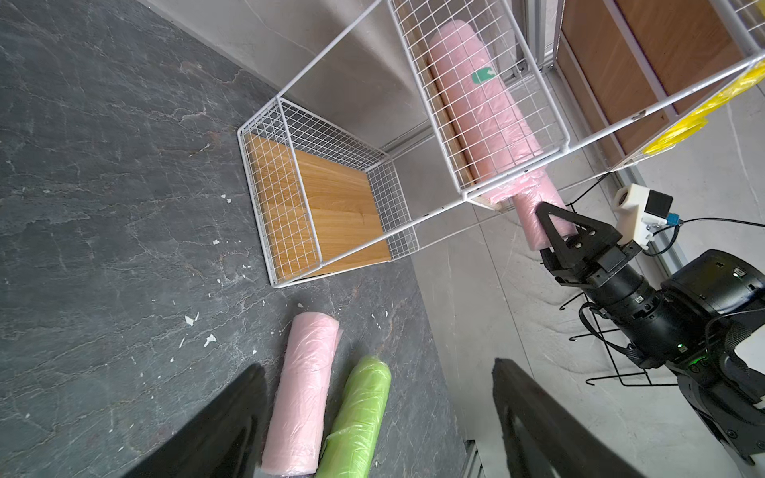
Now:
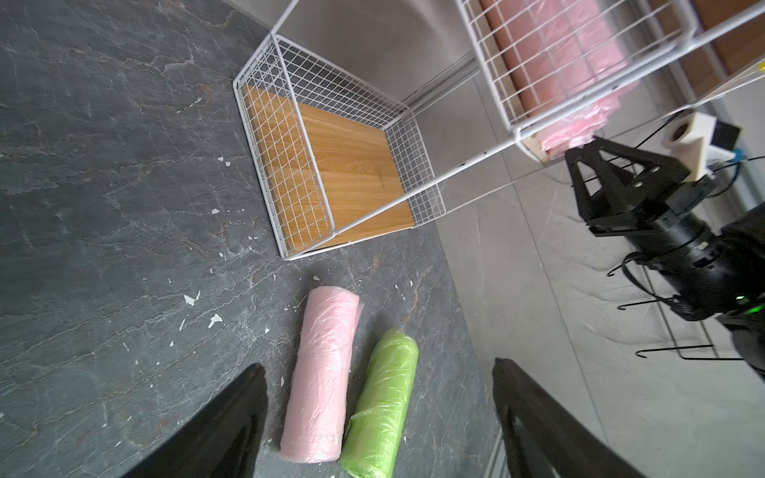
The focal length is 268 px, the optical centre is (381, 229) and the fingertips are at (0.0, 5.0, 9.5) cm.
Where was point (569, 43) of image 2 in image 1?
[498, 137]
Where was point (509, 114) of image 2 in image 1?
[459, 181]
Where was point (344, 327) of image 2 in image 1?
[325, 349]
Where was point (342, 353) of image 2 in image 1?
[323, 373]
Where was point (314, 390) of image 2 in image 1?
[296, 406]
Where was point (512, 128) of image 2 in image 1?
[461, 191]
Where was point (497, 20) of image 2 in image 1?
[452, 115]
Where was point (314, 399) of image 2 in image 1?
[296, 415]
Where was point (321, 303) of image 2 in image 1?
[305, 327]
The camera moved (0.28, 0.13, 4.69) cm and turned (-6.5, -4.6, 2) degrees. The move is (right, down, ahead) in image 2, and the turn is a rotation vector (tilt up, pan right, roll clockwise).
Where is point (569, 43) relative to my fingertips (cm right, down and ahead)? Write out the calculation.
In image 1: (498, 137)
Lens distortion: small
Without the rotation = (498, 137) rotated by (6.5, 4.6, -2) degrees = (527, 92)
Shift in y = 92 - 43 = 49 px
Pixels from centre = 92 - 229 = -137 px
Depth = (focal length * move down - pixels from centre * move ahead) / shift = (268 * 0.13 - (-137) * 4.69) / 49 = (34.84 - (-642.53)) / 49 = 677.37 / 49 = 13.8 cm
Right of the camera ≈ 9.7 cm
Down from the camera ≈ -9.0 cm
Offset = (right, down, depth) - fingertips = (9.7, -9.0, 13.8) - (0.0, 5.0, 9.5) = (9.7, -14.0, 4.3) cm
Between the fingers? no
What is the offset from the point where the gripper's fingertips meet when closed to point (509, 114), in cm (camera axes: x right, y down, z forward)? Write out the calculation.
In image 1: (459, 181)
Lens distortion: small, but non-square pixels can throw off triangulation
Depth ≈ 15.9 cm
Right of the camera ≈ 7.6 cm
Down from the camera ≈ -6.4 cm
Offset = (right, down, depth) - fingertips = (7.6, -6.4, 15.9) - (0.0, 5.0, 9.5) = (7.6, -11.4, 6.4) cm
Between the fingers? no
